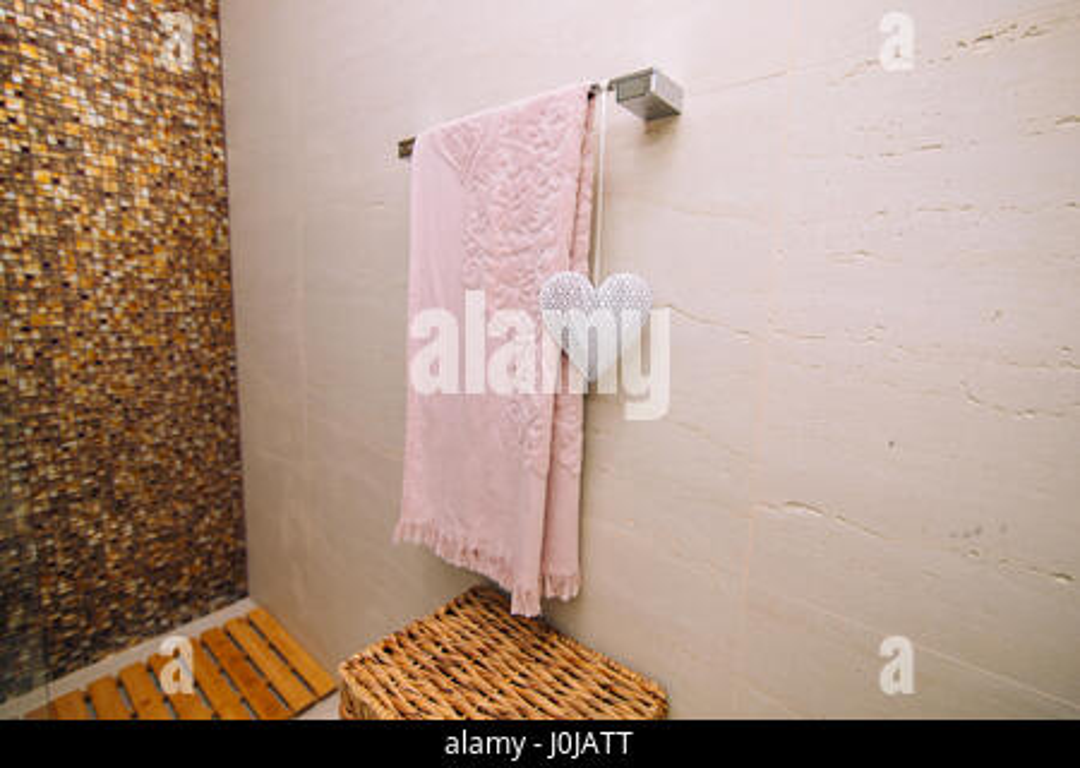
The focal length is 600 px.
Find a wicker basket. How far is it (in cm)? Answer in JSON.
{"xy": [490, 673], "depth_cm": 62.6}
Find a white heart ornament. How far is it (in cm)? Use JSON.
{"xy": [596, 318], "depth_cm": 57.8}
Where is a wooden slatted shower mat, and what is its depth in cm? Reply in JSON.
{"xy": [219, 680], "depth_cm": 106.9}
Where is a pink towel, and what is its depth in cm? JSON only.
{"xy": [505, 255], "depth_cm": 62.9}
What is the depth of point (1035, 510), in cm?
45.0
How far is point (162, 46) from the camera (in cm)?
104.6
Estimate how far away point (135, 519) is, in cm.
109.7
